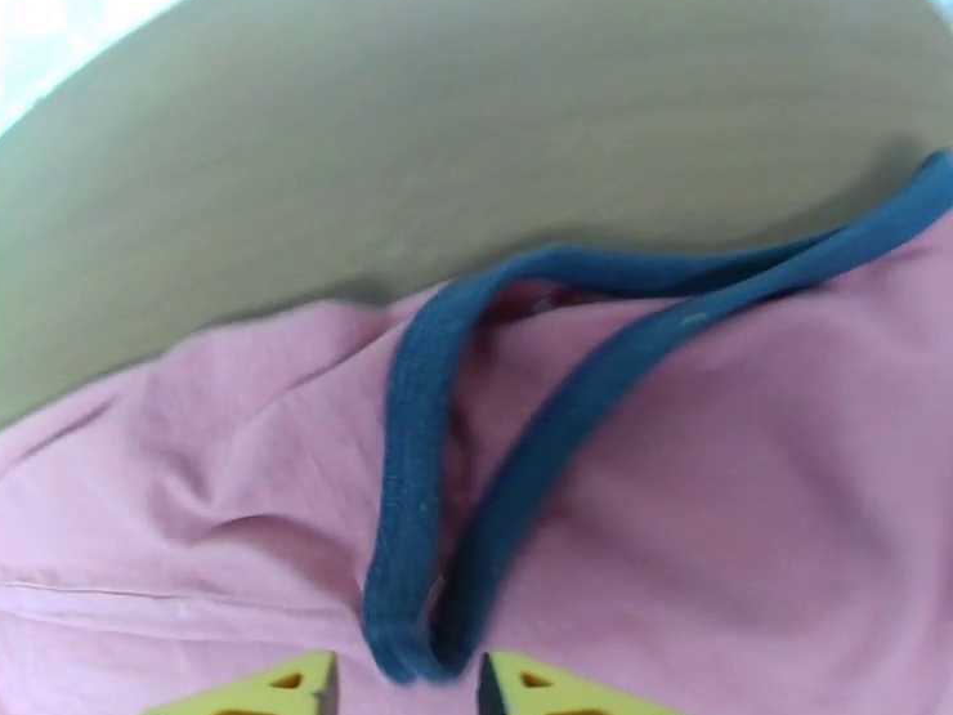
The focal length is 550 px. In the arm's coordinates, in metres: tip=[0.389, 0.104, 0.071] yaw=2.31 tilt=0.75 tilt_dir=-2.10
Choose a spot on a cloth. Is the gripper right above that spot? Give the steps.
Cloth: pixel (733, 558)
Spot straight below the gripper: (486, 606)
Offset right in the picture ≈ 0.073 m
Offset up in the picture ≈ 0.008 m
Picture right, in the arm's axes = (cos(yaw), sin(yaw)) = (cos(2.31), sin(2.31)) = (-0.674, 0.739)
Picture up, in the arm's axes = (-sin(yaw), cos(yaw)) = (-0.739, -0.674)
Move = offset right × picture right + offset up × picture up = 0.073 × (-0.674, 0.739) + 0.008 × (-0.739, -0.674) = (-0.055, 0.049) m
Target = tip + move = (0.389, 0.104) + (-0.055, 0.049) = (0.334, 0.153) m
Distance to move = √((-0.055)² + 0.049²) = 0.074 m
Lined up (within 0.02 m)? 0.074 ≥ 0.02, so no
